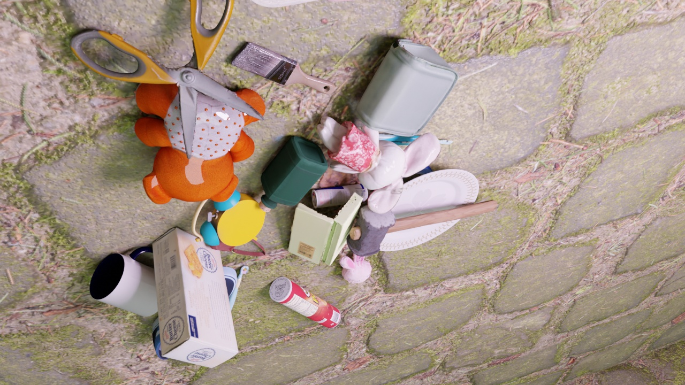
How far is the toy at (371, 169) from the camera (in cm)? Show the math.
Edges: (321, 140), (439, 140)
Physical size across the view ≈ 18.1 cm
Size in the image = 439 − 321 = 118 px
Focal length ≈ 490 px
Distance from the camera = focal length × physical size / size in the image = 490 × 18.1 / 118 = 75.2 cm
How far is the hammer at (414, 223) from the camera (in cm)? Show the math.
Edges: (348, 234), (497, 205)
Physical size across the view ≈ 28.4 cm
Size in the image = √((497 − 348)² + (234 − 205)²) = 152 px
Distance from the camera = focal length × physical size / size in the image = 490 × 28.4 / 152 = 91.6 cm
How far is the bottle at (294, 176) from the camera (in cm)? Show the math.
Edges: (315, 143), (267, 207)
Physical size across the view ≈ 12.5 cm
Size in the image = √((315 − 267)² + (207 − 143)²) = 80 px
Distance from the camera = focal length × physical size / size in the image = 490 × 12.5 / 80 = 76.6 cm
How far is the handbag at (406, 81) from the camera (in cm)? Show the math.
Edges: (429, 47), (379, 132)
Physical size across the view ≈ 14.0 cm
Size in the image = √((429 − 379)² + (132 − 47)²) = 99 px
Distance from the camera = focal length × physical size / size in the image = 490 × 14.0 / 99 = 69.3 cm
